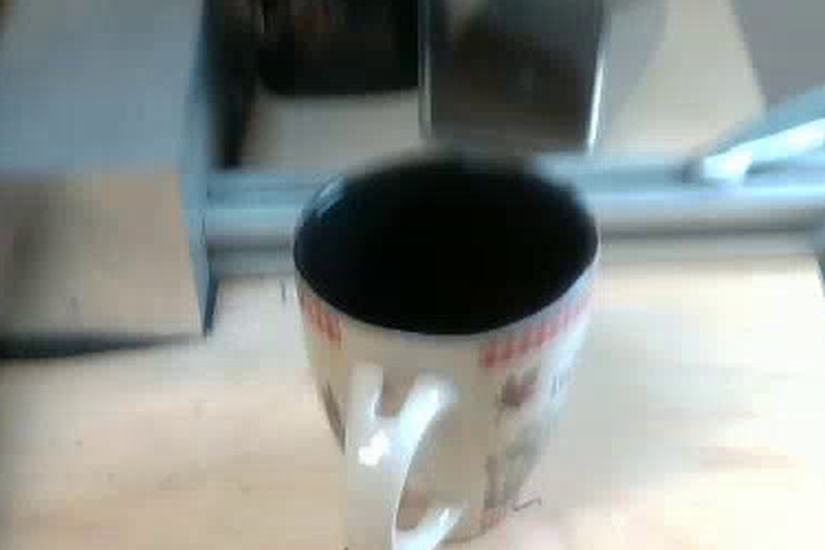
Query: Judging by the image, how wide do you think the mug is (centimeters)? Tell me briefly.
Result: For the mug, the width is 7.3 cm.
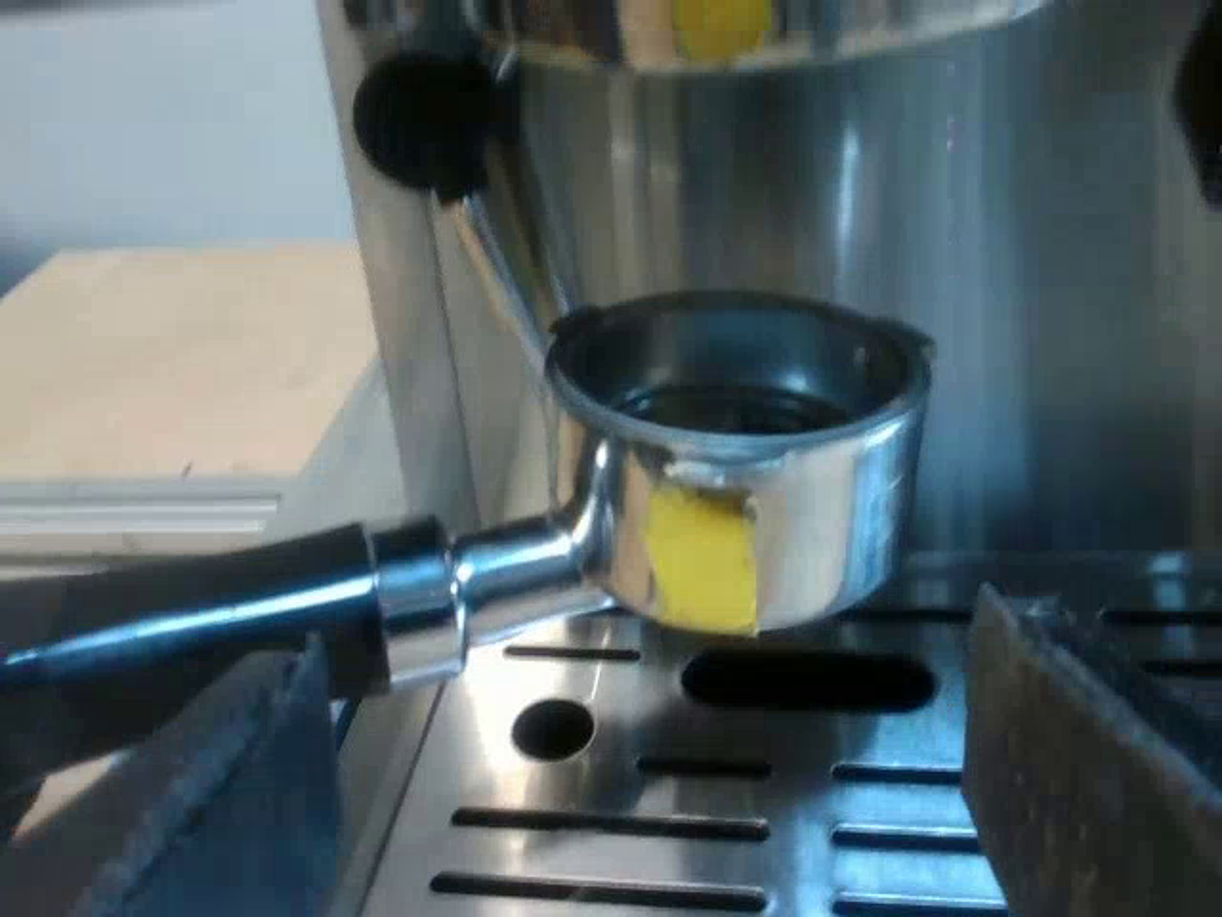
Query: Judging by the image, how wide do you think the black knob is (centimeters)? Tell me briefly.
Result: For the black knob, the width is 2.8 cm.
